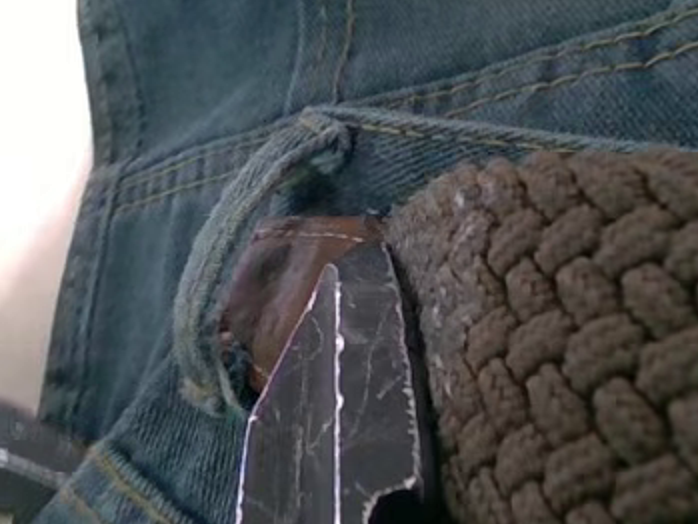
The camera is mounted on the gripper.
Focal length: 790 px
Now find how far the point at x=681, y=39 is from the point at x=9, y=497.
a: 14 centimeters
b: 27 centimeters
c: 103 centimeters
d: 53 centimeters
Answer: a
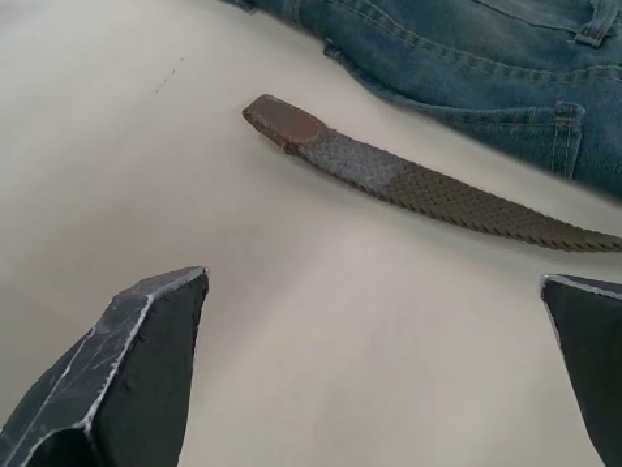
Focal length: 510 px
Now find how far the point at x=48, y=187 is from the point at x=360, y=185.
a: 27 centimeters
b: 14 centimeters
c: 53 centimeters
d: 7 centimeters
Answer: b
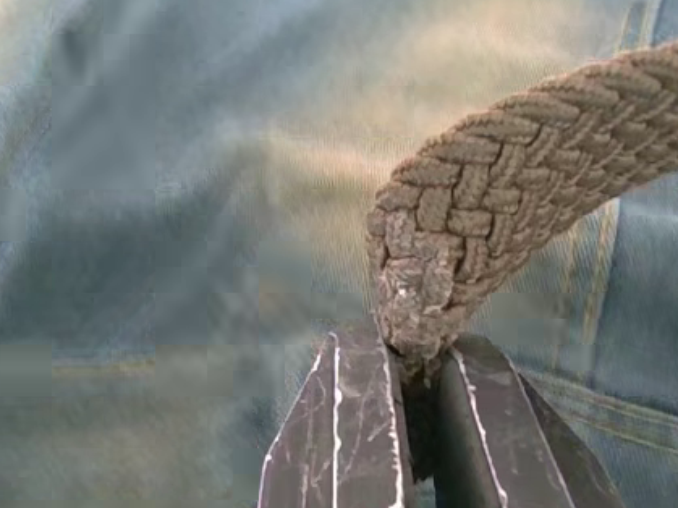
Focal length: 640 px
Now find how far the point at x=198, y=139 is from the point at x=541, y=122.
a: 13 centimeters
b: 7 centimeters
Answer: a
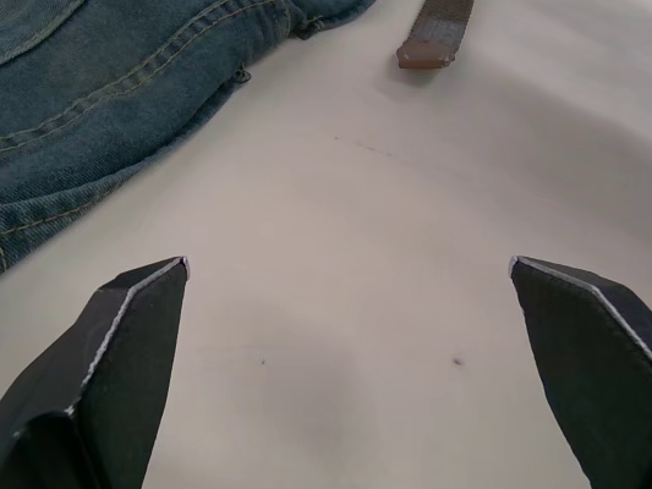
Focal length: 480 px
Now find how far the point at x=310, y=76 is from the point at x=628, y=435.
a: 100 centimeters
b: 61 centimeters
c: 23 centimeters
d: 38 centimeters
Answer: c
